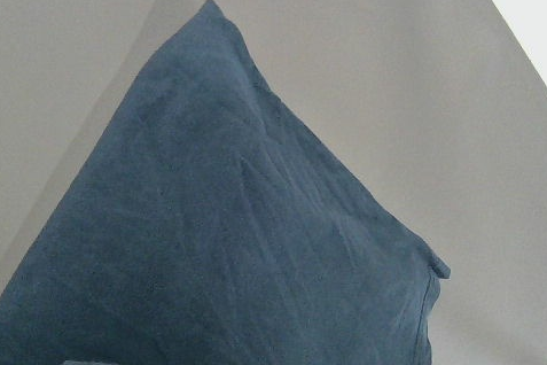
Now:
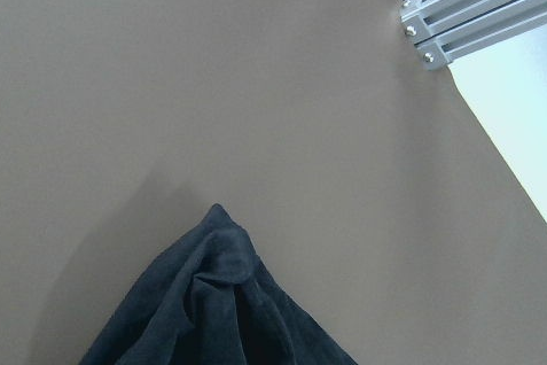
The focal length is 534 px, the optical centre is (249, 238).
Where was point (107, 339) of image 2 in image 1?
[127, 117]
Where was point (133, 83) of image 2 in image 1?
out of view
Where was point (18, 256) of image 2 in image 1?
[37, 36]
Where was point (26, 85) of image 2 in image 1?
out of view
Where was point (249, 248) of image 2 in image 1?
[246, 45]
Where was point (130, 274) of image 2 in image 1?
[139, 63]
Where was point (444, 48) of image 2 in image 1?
out of view
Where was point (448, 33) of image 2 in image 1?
out of view
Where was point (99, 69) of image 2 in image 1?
out of view
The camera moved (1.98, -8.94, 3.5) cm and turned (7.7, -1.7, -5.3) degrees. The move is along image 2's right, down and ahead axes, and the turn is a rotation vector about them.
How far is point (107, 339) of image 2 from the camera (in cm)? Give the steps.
Same point in image 1: (127, 117)
Lens distortion: small
With the camera's turn undone = (127, 117) rotated by (-7.7, 1.7, 5.3) degrees = (154, 181)
Parallax in y = 181 - 339 = -158 px
Pixels from centre = 181 - 238 = -57 px
Depth = (focal length · move down - pixels from centre · move ahead) / parallax = (534 · (-8.94) - (-57) · 3.5) / (-158) = (-4773.96 - (-199.5)) / (-158) = -4574.46 / (-158) = 29.0 cm
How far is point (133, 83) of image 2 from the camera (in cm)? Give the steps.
Same point in image 1: out of view, so can't triangulate
Estimated depth ≈ 33.3 cm
